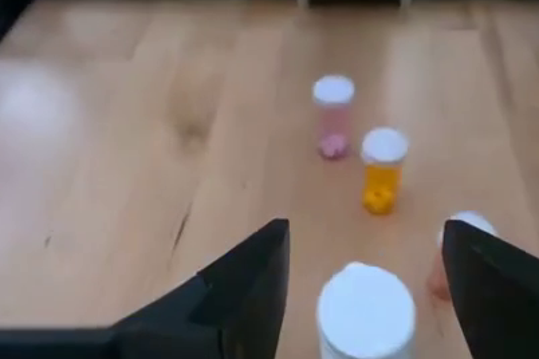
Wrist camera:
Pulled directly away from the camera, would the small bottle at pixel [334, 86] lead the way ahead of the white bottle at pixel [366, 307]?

yes

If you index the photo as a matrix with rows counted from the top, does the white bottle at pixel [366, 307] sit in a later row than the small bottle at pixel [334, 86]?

yes

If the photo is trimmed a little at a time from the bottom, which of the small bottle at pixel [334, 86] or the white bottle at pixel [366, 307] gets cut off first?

the white bottle

